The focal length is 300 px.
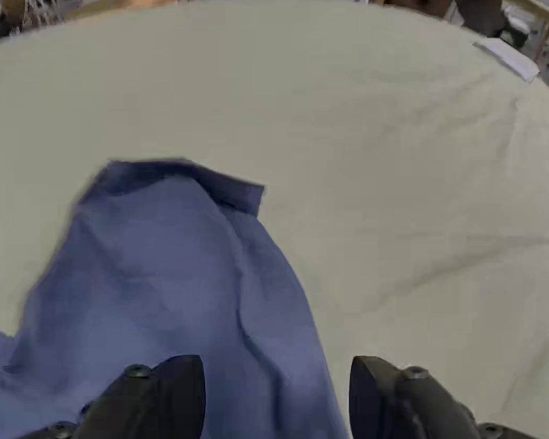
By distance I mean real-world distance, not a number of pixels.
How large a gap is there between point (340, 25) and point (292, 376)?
542 millimetres

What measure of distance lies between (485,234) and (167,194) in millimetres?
241

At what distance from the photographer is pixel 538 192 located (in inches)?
9.54

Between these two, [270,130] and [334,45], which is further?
[334,45]

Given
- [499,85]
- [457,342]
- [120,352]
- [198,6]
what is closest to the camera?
[120,352]

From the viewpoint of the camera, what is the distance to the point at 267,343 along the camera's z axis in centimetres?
14.4

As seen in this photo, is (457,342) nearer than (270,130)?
Yes

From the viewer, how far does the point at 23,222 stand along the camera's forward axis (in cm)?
19.4

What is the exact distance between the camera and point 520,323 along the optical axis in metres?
0.163

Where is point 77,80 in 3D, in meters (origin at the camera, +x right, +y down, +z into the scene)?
(-0.272, -0.194, 0.330)

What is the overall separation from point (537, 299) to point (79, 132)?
0.445 metres

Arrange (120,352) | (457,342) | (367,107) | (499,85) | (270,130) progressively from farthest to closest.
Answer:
(499,85) > (367,107) > (270,130) > (457,342) > (120,352)

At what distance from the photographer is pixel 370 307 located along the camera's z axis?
171 millimetres

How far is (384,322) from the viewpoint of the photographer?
0.544 feet

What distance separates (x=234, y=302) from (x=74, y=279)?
9.8cm

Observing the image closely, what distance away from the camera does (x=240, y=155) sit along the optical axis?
0.785ft

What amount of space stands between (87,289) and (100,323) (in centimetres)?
2.2

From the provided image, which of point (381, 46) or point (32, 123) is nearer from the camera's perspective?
point (32, 123)

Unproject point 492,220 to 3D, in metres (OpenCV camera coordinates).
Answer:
(0.187, -0.001, 0.214)

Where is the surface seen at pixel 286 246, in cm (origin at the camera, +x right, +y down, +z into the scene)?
(0.8, 1.7, 19.3)

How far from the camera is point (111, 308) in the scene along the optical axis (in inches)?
5.82

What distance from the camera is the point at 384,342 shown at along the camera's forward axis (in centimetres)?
15.9

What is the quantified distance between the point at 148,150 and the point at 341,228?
0.173m
